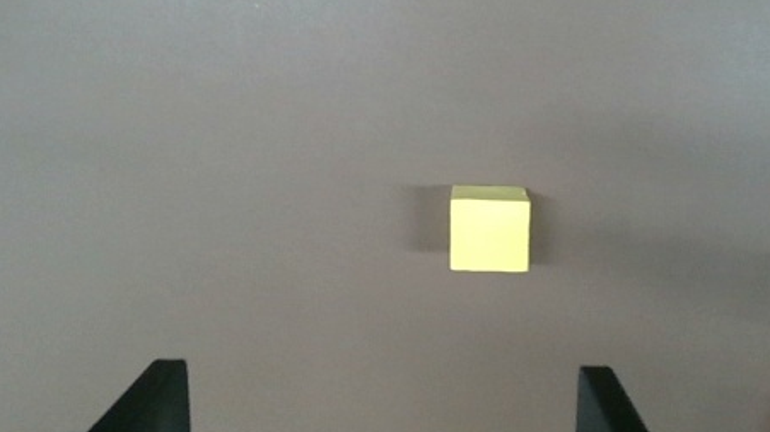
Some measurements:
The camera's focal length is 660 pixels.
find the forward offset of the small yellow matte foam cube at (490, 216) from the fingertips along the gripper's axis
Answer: Close to 36.7cm.
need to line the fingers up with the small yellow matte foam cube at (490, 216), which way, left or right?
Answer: Right, I think.
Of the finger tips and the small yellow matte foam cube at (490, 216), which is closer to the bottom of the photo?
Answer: The finger tips are nearer the bottom of the photo than the small yellow matte foam cube at (490, 216).
